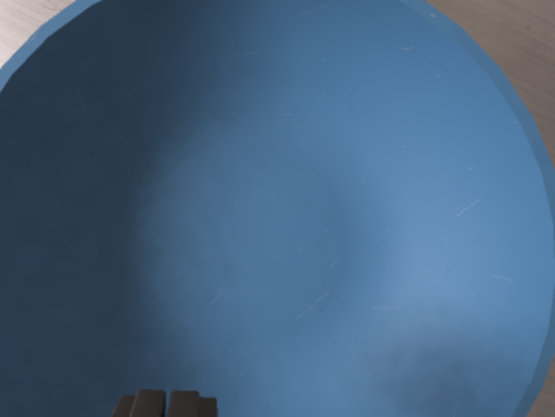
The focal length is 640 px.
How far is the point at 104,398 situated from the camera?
0.177 m

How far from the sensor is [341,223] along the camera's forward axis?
0.614ft

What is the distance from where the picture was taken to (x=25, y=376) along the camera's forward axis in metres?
0.164

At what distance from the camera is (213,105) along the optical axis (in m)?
0.180

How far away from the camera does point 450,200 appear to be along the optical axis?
0.575 feet

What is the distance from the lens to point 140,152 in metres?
0.181

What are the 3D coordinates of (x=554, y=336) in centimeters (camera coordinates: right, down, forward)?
(6.4, 2.9, 15.6)

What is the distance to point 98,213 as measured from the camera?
181 millimetres

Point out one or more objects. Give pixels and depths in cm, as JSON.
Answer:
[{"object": "bowl", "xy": [257, 238], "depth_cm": 18.6}]

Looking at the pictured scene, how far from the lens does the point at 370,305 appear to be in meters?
0.190

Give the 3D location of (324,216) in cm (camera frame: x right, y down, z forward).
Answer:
(1.3, 0.2, 18.7)
